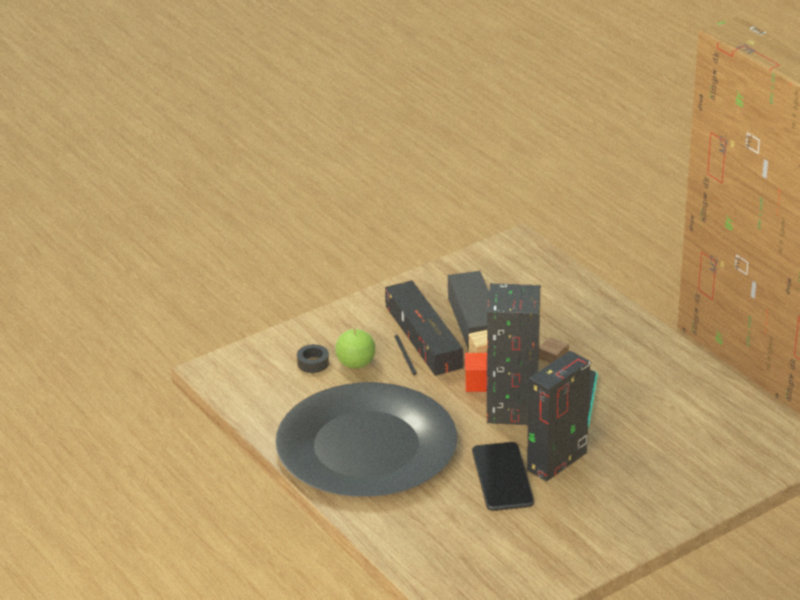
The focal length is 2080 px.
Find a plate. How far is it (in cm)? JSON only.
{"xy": [366, 439], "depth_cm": 306.0}
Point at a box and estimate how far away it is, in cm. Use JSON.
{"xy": [424, 328], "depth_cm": 322.3}
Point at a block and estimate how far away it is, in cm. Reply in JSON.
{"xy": [469, 302], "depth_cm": 326.8}
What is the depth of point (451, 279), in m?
3.321
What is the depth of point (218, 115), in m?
5.486
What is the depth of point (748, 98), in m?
4.174
